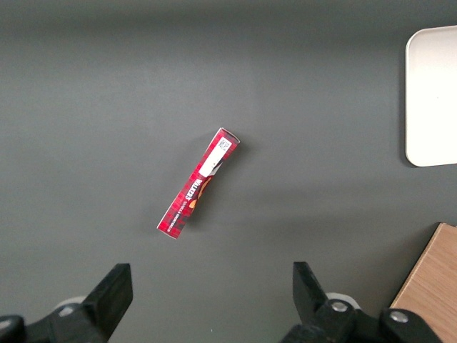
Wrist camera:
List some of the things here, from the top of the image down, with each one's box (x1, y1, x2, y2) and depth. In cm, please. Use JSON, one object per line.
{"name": "white plastic tray", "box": [406, 26, 457, 166], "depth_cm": 53.2}
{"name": "red plaid box", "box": [157, 128, 240, 239], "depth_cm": 47.6}

